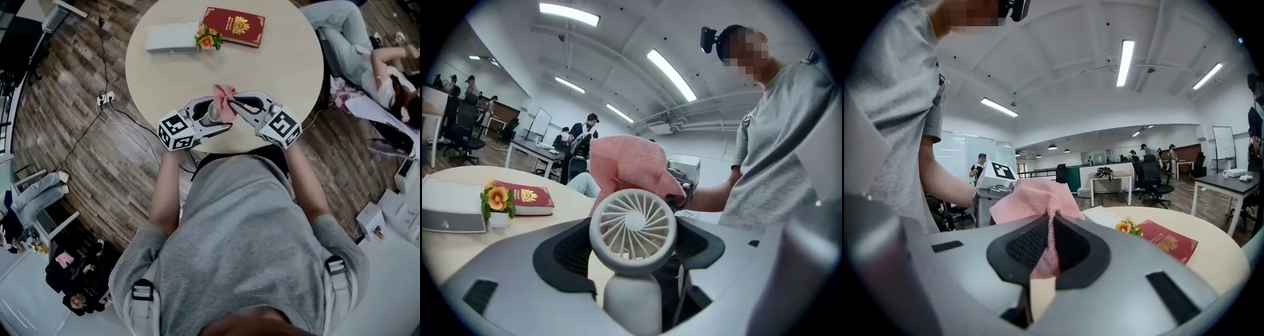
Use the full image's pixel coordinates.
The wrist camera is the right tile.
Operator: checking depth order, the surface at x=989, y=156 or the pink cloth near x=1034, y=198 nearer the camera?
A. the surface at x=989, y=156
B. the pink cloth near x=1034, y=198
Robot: B
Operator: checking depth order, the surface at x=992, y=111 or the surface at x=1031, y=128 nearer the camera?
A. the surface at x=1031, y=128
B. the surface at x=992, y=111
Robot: B
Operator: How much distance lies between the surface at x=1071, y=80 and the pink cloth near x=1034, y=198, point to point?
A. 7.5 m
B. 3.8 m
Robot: B
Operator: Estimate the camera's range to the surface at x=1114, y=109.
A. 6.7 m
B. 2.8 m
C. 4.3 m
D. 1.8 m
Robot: B
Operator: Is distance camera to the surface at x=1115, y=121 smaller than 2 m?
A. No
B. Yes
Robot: A
